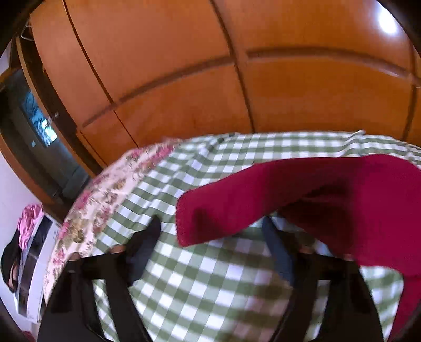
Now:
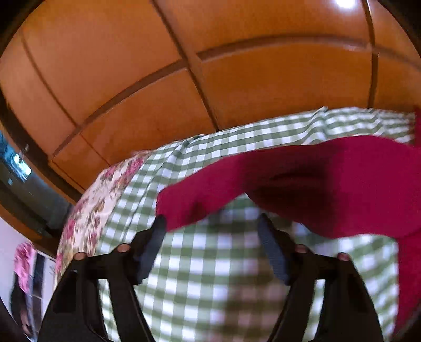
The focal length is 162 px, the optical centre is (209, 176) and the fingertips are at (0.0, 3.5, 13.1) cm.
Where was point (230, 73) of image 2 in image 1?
[276, 77]
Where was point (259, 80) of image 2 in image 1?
[303, 89]
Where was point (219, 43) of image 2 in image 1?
[267, 46]
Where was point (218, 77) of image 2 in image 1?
[263, 79]
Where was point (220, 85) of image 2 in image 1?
[264, 87]
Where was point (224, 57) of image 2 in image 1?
[271, 60]
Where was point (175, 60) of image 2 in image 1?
[223, 54]
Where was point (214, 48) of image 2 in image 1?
[262, 49]
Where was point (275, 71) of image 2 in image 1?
[320, 83]
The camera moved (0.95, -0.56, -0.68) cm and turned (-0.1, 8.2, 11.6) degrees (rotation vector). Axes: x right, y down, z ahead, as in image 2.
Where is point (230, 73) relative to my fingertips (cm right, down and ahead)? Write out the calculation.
In image 1: (276, 77)
Lens distortion: too large to triangulate
Estimated depth ≈ 24.4 cm
Right of the camera ≈ 3.9 cm
Down from the camera ≈ -18.3 cm
From the fingertips = (right, down, depth) - fingertips = (3.9, -18.3, 24.4) - (0.0, 3.5, 13.1) = (3.9, -21.8, 11.3) cm
Would closing now pinch that exact spot? no
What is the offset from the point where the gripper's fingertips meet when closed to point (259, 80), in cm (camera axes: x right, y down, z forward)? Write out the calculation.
In image 1: (303, 89)
Lens distortion: too large to triangulate
Estimated depth ≈ 24.6 cm
Right of the camera ≈ 9.2 cm
Down from the camera ≈ -17.4 cm
From the fingertips = (right, down, depth) - fingertips = (9.2, -17.4, 24.6) - (0.0, 3.5, 13.1) = (9.2, -20.9, 11.5) cm
Would closing now pinch that exact spot? no
